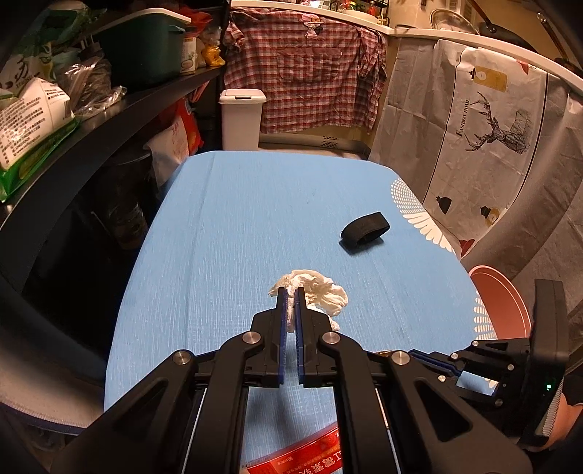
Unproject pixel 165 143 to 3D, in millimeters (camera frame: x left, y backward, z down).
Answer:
(293, -427, -217)

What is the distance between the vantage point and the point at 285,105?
3.228 ft

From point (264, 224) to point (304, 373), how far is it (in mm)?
240

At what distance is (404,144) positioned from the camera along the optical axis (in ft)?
2.680

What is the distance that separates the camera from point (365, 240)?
0.284m

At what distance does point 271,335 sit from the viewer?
0.083 m

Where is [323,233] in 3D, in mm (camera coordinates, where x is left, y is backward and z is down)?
(-42, -297, -5)

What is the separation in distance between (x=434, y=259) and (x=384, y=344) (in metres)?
0.173

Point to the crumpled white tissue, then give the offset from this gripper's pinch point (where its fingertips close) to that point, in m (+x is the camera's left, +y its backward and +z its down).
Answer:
[316, 291], offset (-0.015, -0.002, -0.002)

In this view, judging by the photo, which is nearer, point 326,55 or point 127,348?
point 127,348

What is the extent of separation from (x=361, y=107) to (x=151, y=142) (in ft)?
3.428

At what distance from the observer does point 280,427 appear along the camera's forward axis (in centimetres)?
13.2

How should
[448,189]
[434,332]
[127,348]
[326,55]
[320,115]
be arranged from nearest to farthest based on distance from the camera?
1. [127,348]
2. [434,332]
3. [448,189]
4. [326,55]
5. [320,115]

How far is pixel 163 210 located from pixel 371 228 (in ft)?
0.943

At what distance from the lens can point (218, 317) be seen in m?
0.194

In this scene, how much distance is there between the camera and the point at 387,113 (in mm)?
916

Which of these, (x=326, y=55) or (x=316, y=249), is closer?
(x=316, y=249)

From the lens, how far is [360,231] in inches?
10.43
